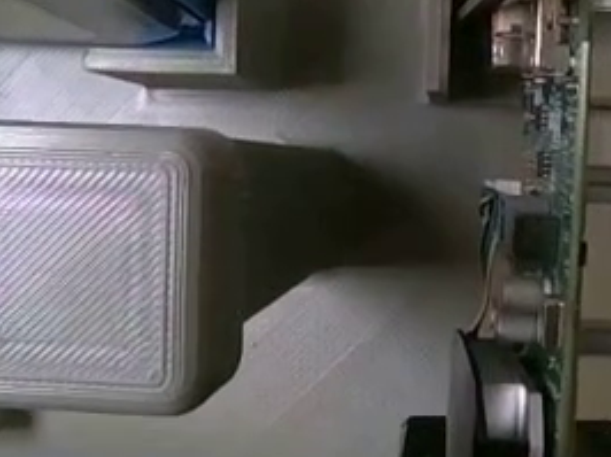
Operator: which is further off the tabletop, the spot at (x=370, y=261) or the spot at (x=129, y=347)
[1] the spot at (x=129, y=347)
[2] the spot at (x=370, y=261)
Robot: [1]
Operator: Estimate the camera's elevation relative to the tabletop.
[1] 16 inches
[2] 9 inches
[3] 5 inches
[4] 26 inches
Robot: [2]
